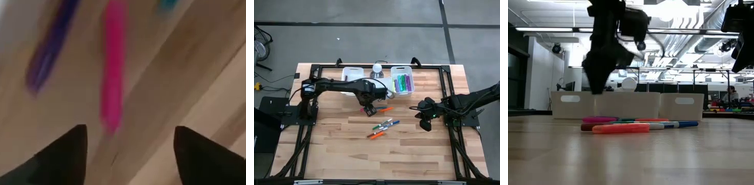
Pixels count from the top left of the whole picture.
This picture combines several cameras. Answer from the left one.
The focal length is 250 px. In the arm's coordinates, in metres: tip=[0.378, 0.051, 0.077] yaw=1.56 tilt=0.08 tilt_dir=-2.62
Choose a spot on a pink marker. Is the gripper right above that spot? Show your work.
Pink marker: at (114, 62)
Spot straight below the gripper: (131, 94)
Error right in the picture ≈ -0.011 m
Error up in the picture ≈ 0.023 m
Picture right, in the arm's axes = (cos(yaw), sin(yaw)) = (cos(1.56), sin(1.56)) = (0.011, 1.000)
Picture up, in the arm's axes = (-sin(yaw), cos(yaw)) = (-1.000, 0.011)
Move = error right × picture right + error up × picture up = -0.011 × (0.011, 1.000) + 0.023 × (-1.000, 0.011) = (-0.023, -0.011) m
Target = tip + move = (0.378, 0.051) + (-0.023, -0.011) = (0.355, 0.040) m
Length of the move = √((-0.023)² + (-0.011)²) = 0.025 m
Lined up (within 0.02 m)? 0.025 ≥ 0.02, so no
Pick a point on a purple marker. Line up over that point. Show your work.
Purple marker: at (55, 28)
Spot straight below the gripper: (131, 94)
Error right in the picture ≈ -0.051 m
Error up in the picture ≈ 0.046 m
Picture right, in the arm's axes = (cos(yaw), sin(yaw)) = (cos(1.56), sin(1.56)) = (0.011, 1.000)
Picture up, in the arm's axes = (-sin(yaw), cos(yaw)) = (-1.000, 0.011)
Move = error right × picture right + error up × picture up = -0.051 × (0.011, 1.000) + 0.046 × (-1.000, 0.011) = (-0.047, -0.050) m
Target = tip + move = (0.378, 0.051) + (-0.047, -0.050) = (0.331, 0.001) m
Length of the move = √((-0.047)² + (-0.050)²) = 0.069 m
Lined up already (within 0.02 m)? 0.069 ≥ 0.02, so no
